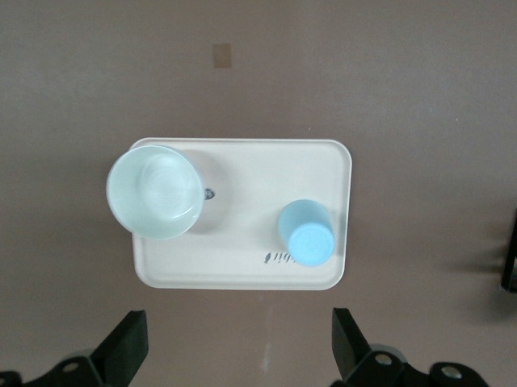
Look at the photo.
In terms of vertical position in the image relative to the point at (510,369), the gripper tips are further up.
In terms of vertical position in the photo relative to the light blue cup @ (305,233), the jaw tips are further down.
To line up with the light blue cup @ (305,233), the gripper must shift right.
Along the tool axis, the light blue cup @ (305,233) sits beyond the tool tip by 0.197 m.
